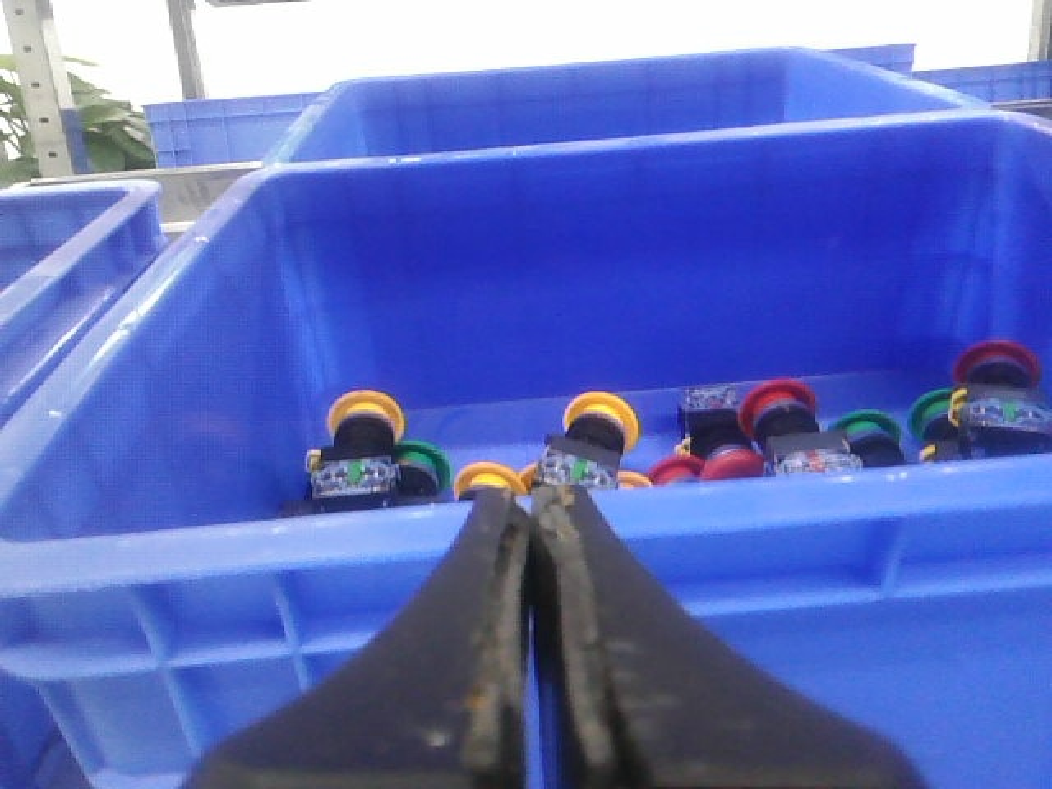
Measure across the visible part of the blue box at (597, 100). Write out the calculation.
True size ≈ 43.2 cm
Endpoints: (295, 123), (903, 78)
Size in pixels = √((903 − 295)² + (123 − 78)²) = 610 px
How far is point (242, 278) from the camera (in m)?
0.377
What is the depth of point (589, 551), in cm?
10.5
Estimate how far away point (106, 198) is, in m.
0.431
